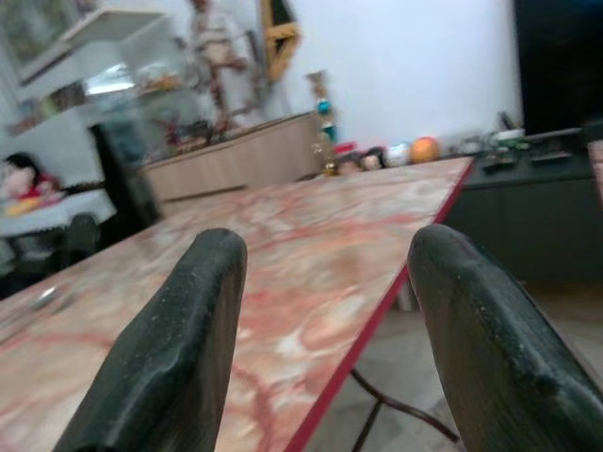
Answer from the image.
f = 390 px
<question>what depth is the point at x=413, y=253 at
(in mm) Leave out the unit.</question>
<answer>104</answer>
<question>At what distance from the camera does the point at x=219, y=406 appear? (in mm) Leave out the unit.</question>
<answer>75</answer>
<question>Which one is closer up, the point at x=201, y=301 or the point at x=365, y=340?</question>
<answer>point at x=201, y=301</answer>
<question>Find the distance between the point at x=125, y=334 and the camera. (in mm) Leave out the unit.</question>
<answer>63</answer>
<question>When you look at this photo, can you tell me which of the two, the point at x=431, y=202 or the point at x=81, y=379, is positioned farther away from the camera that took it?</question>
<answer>point at x=431, y=202</answer>
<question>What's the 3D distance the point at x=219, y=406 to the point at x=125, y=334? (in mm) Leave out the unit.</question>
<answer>25</answer>
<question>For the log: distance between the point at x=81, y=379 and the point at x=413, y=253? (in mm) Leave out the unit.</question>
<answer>413</answer>
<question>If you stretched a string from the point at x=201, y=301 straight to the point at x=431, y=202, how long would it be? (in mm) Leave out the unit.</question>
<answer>634</answer>
